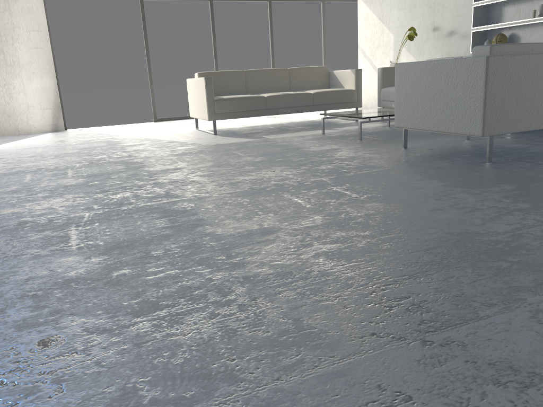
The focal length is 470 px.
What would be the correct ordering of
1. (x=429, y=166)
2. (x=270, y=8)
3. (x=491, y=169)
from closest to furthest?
(x=491, y=169), (x=429, y=166), (x=270, y=8)

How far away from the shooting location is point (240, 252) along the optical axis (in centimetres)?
152

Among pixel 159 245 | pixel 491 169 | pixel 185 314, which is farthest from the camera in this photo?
pixel 491 169

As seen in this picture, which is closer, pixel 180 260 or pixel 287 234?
pixel 180 260

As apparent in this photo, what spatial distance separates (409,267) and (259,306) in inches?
18.1

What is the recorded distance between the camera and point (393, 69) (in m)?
5.34

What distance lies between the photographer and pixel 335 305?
1138mm

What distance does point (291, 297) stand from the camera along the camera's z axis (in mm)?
1192

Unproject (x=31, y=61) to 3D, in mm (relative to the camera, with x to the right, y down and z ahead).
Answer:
(-3148, -1861, 6170)

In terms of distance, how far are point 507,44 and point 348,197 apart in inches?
55.7

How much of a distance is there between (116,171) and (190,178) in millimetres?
650

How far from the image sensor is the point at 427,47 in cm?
572

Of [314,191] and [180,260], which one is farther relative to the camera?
[314,191]

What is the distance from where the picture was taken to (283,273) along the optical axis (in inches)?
52.7

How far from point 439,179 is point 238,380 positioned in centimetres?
181

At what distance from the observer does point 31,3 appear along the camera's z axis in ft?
19.8

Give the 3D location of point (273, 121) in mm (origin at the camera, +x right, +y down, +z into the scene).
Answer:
(31, -1061, 6088)

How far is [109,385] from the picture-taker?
34.8 inches

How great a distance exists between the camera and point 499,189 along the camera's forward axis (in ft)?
6.92

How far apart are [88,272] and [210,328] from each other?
56 cm

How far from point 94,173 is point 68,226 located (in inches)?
49.3

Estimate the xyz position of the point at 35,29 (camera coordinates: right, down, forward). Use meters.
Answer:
(-3.07, -2.26, 6.11)

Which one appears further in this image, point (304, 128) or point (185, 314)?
point (304, 128)
